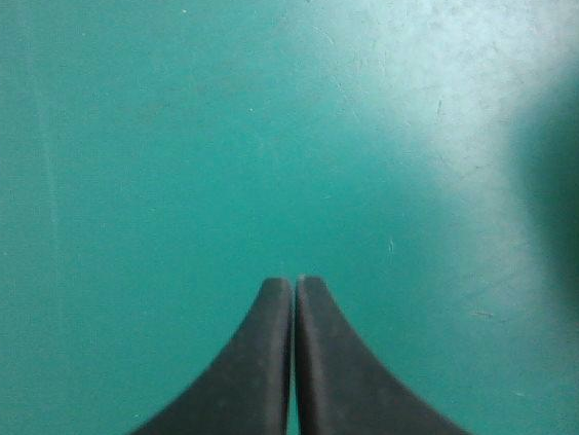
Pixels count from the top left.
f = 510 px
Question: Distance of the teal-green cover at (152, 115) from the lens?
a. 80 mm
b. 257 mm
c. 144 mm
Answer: b

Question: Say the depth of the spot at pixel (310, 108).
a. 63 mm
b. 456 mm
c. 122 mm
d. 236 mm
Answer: d

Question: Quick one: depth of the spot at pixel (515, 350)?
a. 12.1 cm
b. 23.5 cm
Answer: b

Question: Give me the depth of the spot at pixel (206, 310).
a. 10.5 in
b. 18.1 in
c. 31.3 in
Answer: a

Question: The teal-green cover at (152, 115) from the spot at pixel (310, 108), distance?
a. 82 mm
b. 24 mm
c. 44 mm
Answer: a

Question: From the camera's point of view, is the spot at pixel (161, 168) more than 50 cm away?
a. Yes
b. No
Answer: b

